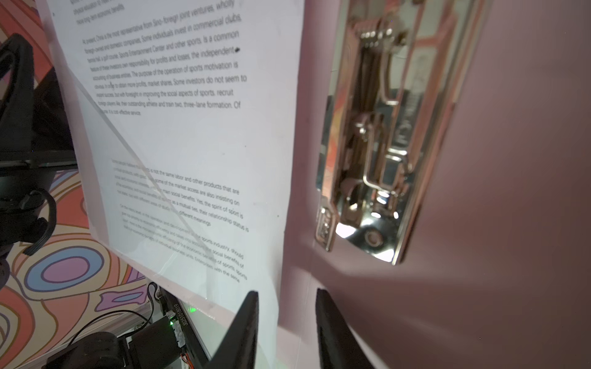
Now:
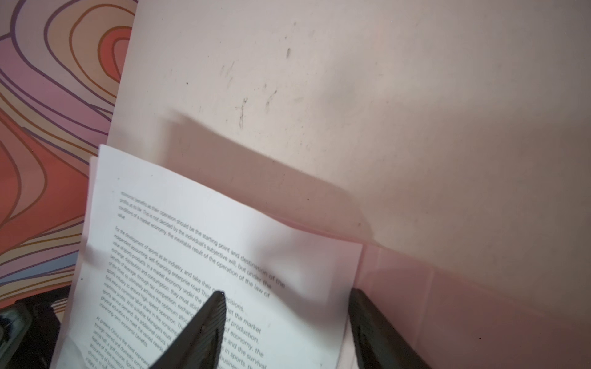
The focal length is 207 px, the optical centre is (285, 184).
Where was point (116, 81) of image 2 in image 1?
out of view
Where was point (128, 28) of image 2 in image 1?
out of view
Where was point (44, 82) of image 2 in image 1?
out of view
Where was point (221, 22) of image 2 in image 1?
out of view
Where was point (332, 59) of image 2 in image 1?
out of view
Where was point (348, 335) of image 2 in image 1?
moved
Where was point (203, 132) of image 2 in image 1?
out of view
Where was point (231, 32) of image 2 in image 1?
out of view
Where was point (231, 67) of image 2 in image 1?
out of view
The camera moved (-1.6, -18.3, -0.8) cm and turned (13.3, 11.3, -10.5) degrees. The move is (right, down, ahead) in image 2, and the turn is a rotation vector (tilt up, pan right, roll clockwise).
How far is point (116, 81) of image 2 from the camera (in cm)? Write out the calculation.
Match in image 1: out of view, so can't triangulate
Estimated depth ≈ 37.8 cm
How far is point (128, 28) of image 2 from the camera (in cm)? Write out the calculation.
Match in image 1: out of view, so can't triangulate
Estimated depth ≈ 36.7 cm
